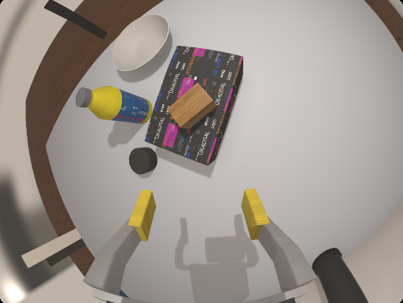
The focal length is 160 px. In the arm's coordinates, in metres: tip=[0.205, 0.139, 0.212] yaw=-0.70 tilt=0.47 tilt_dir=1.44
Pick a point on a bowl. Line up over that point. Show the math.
Bowl: pixel (141, 43)
Going straight down, the gripper lands at: (223, 164)
Gap right in the picture ≈ -0.205 m
Gap up in the picture ≈ 0.313 m
Picture right, in the arm's axes = (cos(yaw), sin(yaw)) = (cos(-0.70), sin(-0.70)) = (0.765, -0.644)
Picture up, in the arm's axes = (-sin(yaw), cos(yaw)) = (0.644, 0.765)
Move = gap right × picture right + gap up × picture up = -0.205 × (0.765, -0.644) + 0.313 × (0.644, 0.765) = (0.045, 0.371) m
Target = tip + move = (0.205, 0.139) + (0.045, 0.371) = (0.250, 0.510) m
Distance to move = √(0.045² + 0.371²) = 0.374 m
Lined up before moving (within 0.02 m)? 0.374 ≥ 0.02, so no
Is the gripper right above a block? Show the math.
Block: pixel (191, 106)
Going straight down, the gripper lands at: (223, 164)
Gap right in the picture ≈ -0.028 m
Gap up in the picture ≈ 0.090 m
Picture right, in the arm's axes = (cos(yaw), sin(yaw)) = (cos(-0.70), sin(-0.70)) = (0.765, -0.644)
Picture up, in the arm's axes = (-sin(yaw), cos(yaw)) = (0.644, 0.765)
Move = gap right × picture right + gap up × picture up = -0.028 × (0.765, -0.644) + 0.090 × (0.644, 0.765) = (0.037, 0.087) m
Target = tip + move = (0.205, 0.139) + (0.037, 0.087) = (0.242, 0.226) m
Distance to move = √(0.037² + 0.087²) = 0.095 m
Lined up (within 0.02 m)? 0.095 ≥ 0.02, so no
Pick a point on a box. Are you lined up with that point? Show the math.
Box: pixel (217, 84)
Going straight down, the gripper lands at: (223, 164)
Gap right in the picture ≈ 0.001 m
Gap up in the picture ≈ 0.130 m
Picture right, in the arm's axes = (cos(yaw), sin(yaw)) = (cos(-0.70), sin(-0.70)) = (0.765, -0.644)
Picture up, in the arm's axes = (-sin(yaw), cos(yaw)) = (0.644, 0.765)
Move = gap right × picture right + gap up × picture up = 0.001 × (0.765, -0.644) + 0.130 × (0.644, 0.765) = (0.084, 0.099) m
Target = tip + move = (0.205, 0.139) + (0.084, 0.099) = (0.289, 0.238) m
Distance to move = √(0.084² + 0.099²) = 0.130 m
Lined up (within 0.02 m)? 0.130 ≥ 0.02, so no
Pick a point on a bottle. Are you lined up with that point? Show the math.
Bottle: pixel (115, 104)
Going straight down, the gripper lands at: (223, 164)
Gap right in the picture ≈ -0.158 m
Gap up in the picture ≈ 0.109 m
Picture right, in the arm's axes = (cos(yaw), sin(yaw)) = (cos(-0.70), sin(-0.70)) = (0.765, -0.644)
Picture up, in the arm's axes = (-sin(yaw), cos(yaw)) = (0.644, 0.765)
Move = gap right × picture right + gap up × picture up = -0.158 × (0.765, -0.644) + 0.109 × (0.644, 0.765) = (-0.051, 0.185) m
Target = tip + move = (0.205, 0.139) + (-0.051, 0.185) = (0.154, 0.324) m
Distance to move = √((-0.051)² + 0.185²) = 0.192 m
Lined up (within 0.02 m)? 0.192 ≥ 0.02, so no
